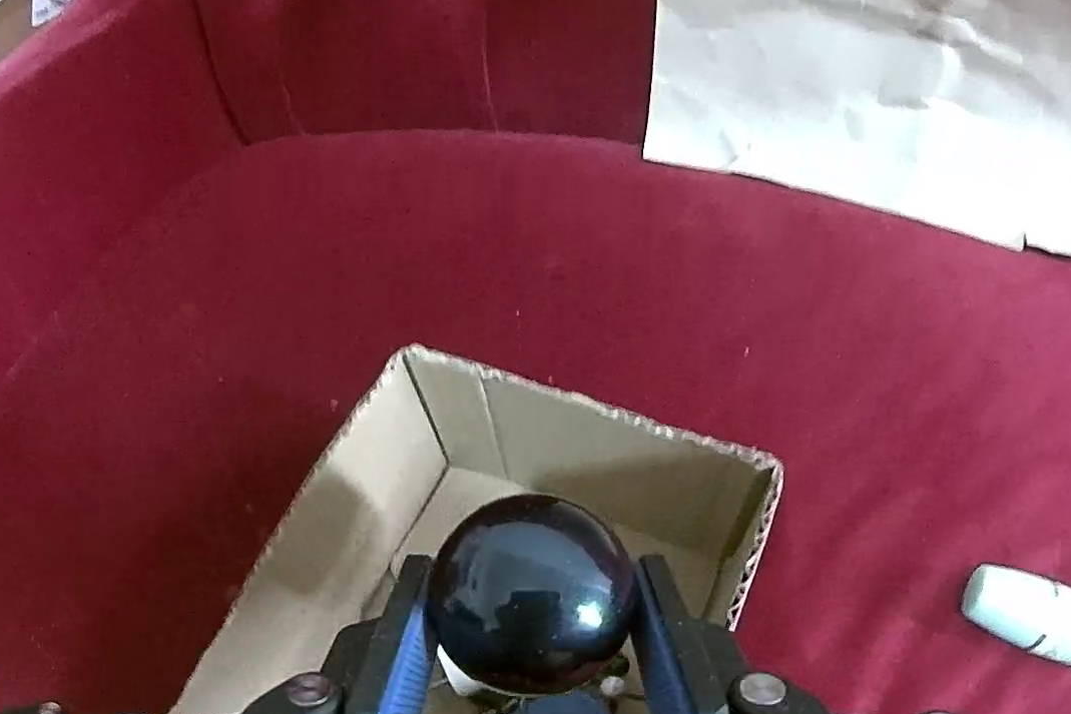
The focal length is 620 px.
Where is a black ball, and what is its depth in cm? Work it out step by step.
Pixel: (534, 588)
Endpoints: (433, 566), (630, 622)
Size in the image = sqrt((630 - 433)^2 + (622 - 566)^2) = 205 px
True size ≈ 3.6 cm
Distance = focal length * true size / size in the image = 620 * 3.6 / 205 = 10.9 cm
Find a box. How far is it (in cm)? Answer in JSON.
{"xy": [445, 435], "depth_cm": 22.1}
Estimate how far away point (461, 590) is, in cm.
10.3
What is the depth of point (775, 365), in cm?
25.3
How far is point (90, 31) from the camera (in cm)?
32.4
